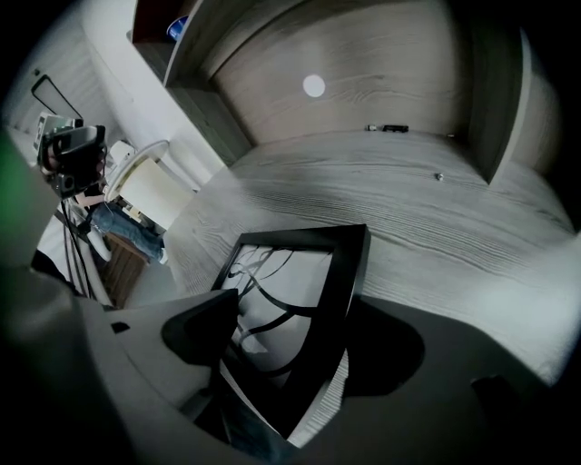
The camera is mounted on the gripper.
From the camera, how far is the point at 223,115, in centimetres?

It's roughly 35.3 cm from the lens.

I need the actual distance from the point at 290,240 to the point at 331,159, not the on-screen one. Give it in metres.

Roughly 0.172 m.

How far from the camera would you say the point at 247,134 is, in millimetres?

428 mm from the camera.

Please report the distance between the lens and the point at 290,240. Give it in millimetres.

I'd estimate 125 mm.

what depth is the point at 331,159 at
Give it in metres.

0.214 m.

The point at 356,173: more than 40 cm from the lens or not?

No.

